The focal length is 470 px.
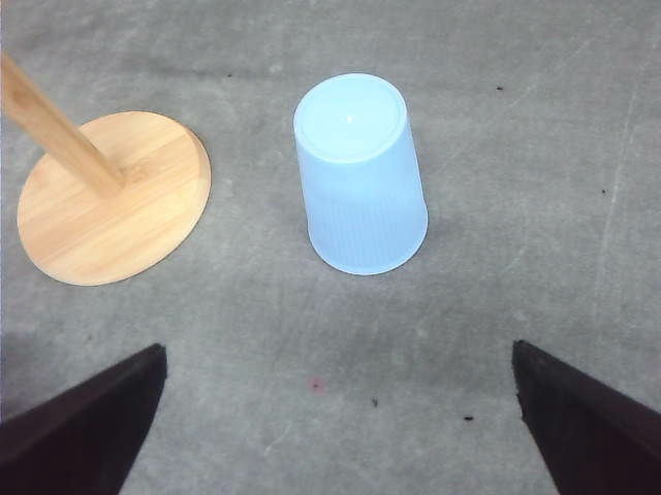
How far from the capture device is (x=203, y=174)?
0.354 metres

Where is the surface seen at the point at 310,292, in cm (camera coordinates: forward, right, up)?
(31.1, -1.9, -3.1)

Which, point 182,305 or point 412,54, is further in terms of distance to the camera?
point 412,54

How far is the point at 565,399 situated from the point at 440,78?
331 millimetres

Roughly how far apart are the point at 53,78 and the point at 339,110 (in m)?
0.346

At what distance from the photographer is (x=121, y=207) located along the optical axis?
1.128 feet

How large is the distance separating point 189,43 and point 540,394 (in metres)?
0.438

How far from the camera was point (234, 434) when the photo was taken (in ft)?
0.909

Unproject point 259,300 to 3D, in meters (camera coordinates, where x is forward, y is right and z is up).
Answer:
(0.313, -0.053, -0.037)

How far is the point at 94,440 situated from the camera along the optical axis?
85 mm

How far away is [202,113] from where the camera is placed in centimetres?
39.3

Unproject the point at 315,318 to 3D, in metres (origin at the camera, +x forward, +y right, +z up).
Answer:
(0.302, -0.016, -0.047)

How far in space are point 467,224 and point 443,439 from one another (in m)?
0.138

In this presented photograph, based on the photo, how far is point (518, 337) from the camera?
0.281m

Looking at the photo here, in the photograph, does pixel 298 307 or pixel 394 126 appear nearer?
pixel 394 126

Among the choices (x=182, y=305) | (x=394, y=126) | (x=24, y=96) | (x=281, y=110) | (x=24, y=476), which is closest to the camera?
(x=24, y=476)

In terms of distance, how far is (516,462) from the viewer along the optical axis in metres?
0.252

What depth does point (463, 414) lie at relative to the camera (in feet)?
0.873

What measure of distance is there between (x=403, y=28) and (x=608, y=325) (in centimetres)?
28.8

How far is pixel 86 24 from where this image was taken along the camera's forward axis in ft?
1.529

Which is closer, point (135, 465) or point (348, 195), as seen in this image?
point (135, 465)

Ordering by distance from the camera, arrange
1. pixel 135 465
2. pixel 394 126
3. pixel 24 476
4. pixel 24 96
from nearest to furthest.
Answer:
pixel 24 476 → pixel 135 465 → pixel 394 126 → pixel 24 96

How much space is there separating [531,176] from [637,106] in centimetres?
10.0
